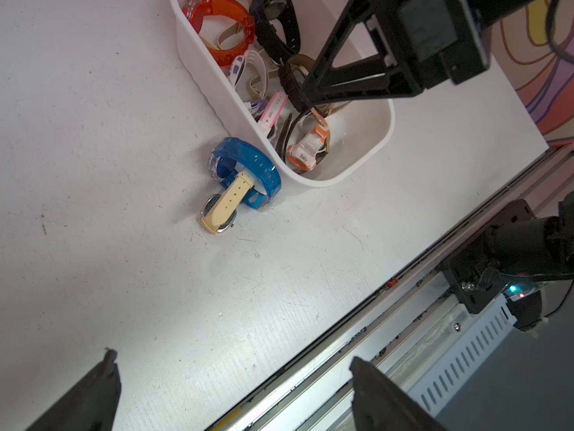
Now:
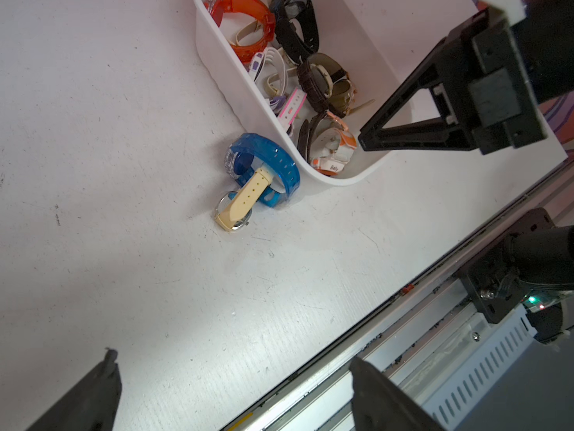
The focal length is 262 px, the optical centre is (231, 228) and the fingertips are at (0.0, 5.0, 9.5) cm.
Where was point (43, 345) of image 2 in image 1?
[33, 351]
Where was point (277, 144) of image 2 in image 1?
[257, 148]
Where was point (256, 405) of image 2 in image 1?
[245, 400]
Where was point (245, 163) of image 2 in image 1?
[229, 165]
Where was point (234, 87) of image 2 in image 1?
[215, 91]
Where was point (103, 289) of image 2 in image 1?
[91, 295]
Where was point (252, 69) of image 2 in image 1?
[232, 73]
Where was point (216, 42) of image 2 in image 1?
[195, 48]
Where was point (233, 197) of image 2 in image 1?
[216, 201]
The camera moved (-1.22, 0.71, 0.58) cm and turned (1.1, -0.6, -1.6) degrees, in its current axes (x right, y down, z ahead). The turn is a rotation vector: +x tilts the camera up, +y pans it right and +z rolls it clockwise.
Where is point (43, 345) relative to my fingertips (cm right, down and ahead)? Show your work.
Same point in image 1: (33, 351)
Lens distortion: small, but non-square pixels can throw off triangulation
Estimated depth ≈ 20.6 cm
Right of the camera ≈ -14.8 cm
Down from the camera ≈ 8.6 cm
From the fingertips = (right, down, depth) - fingertips = (-14.8, 8.6, 20.6) - (0.0, 5.0, 9.5) = (-14.8, 3.6, 11.1) cm
Would closing now pinch that exact spot? no
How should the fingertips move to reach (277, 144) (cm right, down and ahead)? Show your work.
Same point in image 1: (257, 148)
Lens distortion: small
Without the rotation = (257, 148) rotated by (-1.1, 0.6, 1.6) degrees = (262, 154)
Shift in x = 262 - 277 = -15 px
Pixels from centre = 262 - 231 = 31 px
Depth = (focal length × move right - pixels from centre × move ahead) / shift = (262 × (-1.22) - 31 × 0.58) / (-15) = (-319.64 - 17.98) / (-15) = -337.62 / (-15) = 22.5 cm
Right of the camera ≈ 3.9 cm
Down from the camera ≈ -6.7 cm
From the fingertips = (right, down, depth) - fingertips = (3.9, -6.7, 22.5) - (0.0, 5.0, 9.5) = (3.9, -11.7, 13.0) cm
Would closing now pinch that exact spot? no
